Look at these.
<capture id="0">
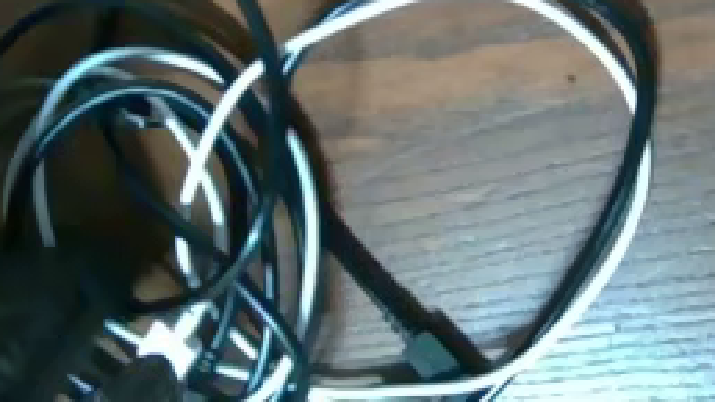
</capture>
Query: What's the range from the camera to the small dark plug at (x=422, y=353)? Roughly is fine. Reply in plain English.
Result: The distance from the camera to the small dark plug at (x=422, y=353) comes out to 0.24 meters.
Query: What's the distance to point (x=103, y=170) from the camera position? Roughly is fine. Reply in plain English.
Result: The camera depth at point (x=103, y=170) is 0.28 meters.
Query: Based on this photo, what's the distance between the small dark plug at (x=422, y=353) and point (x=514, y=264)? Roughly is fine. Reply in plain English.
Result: The real-world distance between the small dark plug at (x=422, y=353) and point (x=514, y=264) is approximately 0.03 meters.
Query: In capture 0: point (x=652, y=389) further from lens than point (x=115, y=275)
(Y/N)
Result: N.
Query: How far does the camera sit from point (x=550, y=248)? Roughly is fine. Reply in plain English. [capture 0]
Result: The distance from the camera to point (x=550, y=248) is 0.23 meters.
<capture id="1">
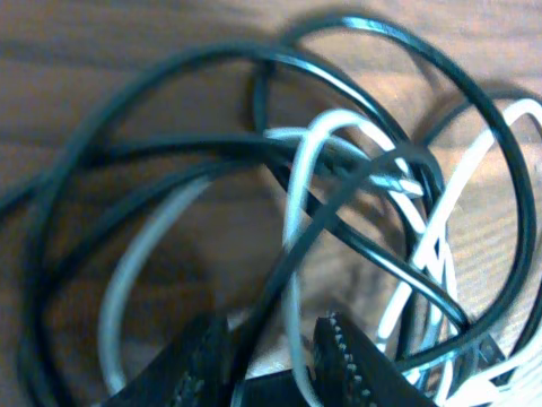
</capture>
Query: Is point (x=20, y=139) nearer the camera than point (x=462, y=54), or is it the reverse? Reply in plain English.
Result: Between point (x=462, y=54) and point (x=20, y=139), the nearer to the camera turns out to be point (x=20, y=139).
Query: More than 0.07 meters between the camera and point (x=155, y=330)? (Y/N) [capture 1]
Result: Y.
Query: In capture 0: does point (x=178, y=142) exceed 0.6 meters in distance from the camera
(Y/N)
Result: N.
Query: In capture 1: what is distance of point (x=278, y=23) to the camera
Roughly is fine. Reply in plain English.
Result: The camera is separated from point (x=278, y=23) by 0.10 meters.
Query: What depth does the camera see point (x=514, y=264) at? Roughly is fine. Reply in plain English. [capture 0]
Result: Relative to the camera, point (x=514, y=264) sits at a depth of 0.23 meters.
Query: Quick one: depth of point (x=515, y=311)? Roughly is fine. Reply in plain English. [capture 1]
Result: The estimated depth of point (x=515, y=311) from the camera is 0.16 meters.
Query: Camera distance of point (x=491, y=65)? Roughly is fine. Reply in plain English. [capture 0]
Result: The camera is separated from point (x=491, y=65) by 0.23 meters.
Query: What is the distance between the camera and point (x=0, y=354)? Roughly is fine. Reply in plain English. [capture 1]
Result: The depth of point (x=0, y=354) is 0.08 meters.
